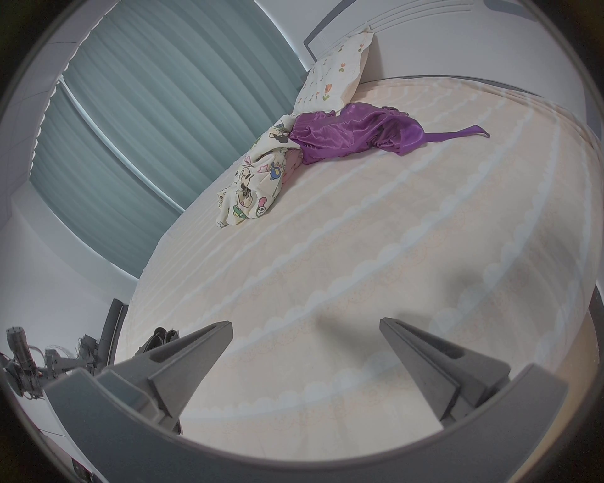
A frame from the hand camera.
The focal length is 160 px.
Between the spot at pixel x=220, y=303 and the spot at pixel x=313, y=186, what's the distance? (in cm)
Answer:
25.2 cm
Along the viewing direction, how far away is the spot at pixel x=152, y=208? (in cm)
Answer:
136.5 cm
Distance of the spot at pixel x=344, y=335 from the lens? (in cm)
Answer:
12.3 cm
